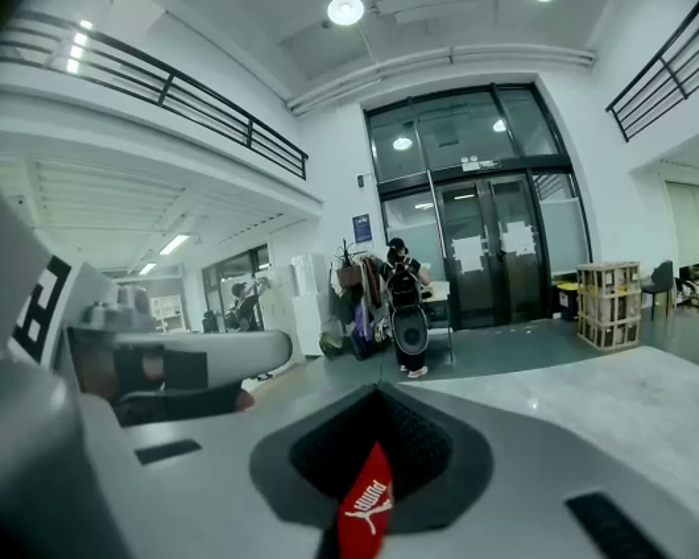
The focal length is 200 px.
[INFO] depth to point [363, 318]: 2.68 meters
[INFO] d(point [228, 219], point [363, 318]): 3.03 meters
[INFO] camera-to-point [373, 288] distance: 2.82 meters
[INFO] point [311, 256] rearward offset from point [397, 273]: 1.45 meters
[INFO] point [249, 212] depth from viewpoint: 3.36 meters
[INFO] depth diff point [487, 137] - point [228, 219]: -0.89 meters
